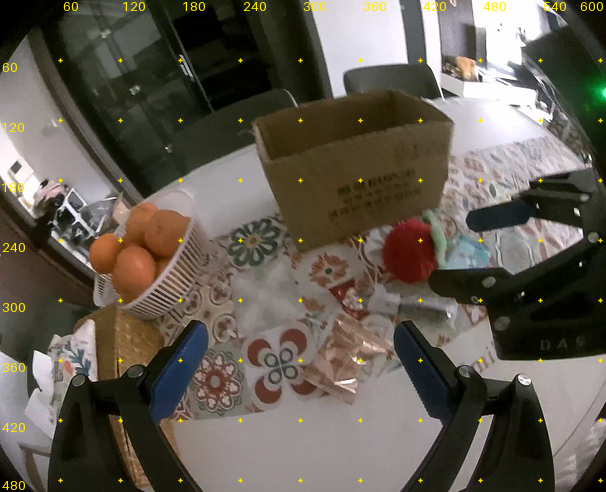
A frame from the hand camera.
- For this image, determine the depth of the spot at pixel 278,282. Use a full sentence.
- Seen from the camera, the spot at pixel 278,282 lies at a depth of 31.7 cm.
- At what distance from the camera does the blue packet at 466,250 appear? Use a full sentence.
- The camera sees the blue packet at 466,250 at a depth of 24.7 cm.
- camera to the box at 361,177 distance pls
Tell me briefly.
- The box at 361,177 sits 24.9 cm from the camera.
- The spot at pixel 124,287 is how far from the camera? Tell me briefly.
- The spot at pixel 124,287 sits 24.8 cm from the camera.
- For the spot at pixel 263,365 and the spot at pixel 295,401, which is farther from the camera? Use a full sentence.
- In this photo, of the spot at pixel 263,365 and the spot at pixel 295,401, the more distant one is the spot at pixel 263,365.
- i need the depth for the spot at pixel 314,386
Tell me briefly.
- The spot at pixel 314,386 sits 22.7 cm from the camera.
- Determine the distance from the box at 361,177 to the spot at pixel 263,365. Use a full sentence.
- The box at 361,177 and the spot at pixel 263,365 sit about 24.7 cm from each other.
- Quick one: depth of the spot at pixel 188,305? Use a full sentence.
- The distance between the lens and the spot at pixel 188,305 is 33.0 cm.
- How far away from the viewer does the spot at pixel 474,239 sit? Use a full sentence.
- In camera coordinates, the spot at pixel 474,239 has a depth of 28.0 cm.
